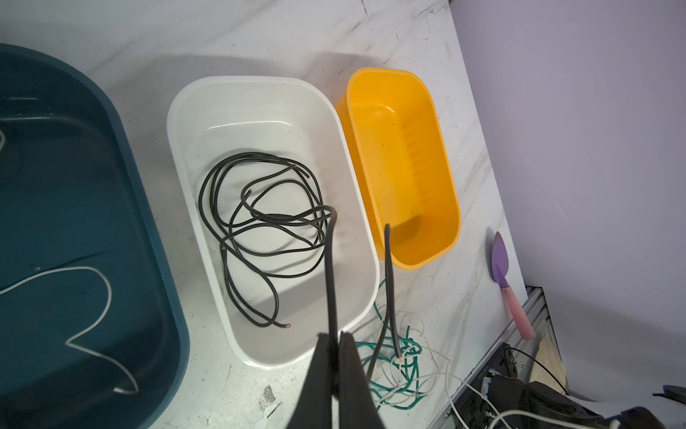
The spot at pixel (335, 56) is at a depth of 0.359 m.
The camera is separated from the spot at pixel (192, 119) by 0.217 m.
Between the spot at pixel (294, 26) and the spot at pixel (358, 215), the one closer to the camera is the spot at pixel (358, 215).
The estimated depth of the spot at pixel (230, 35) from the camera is 0.282 m.
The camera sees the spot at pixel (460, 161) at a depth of 0.497 m.
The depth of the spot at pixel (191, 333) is 0.230 m.
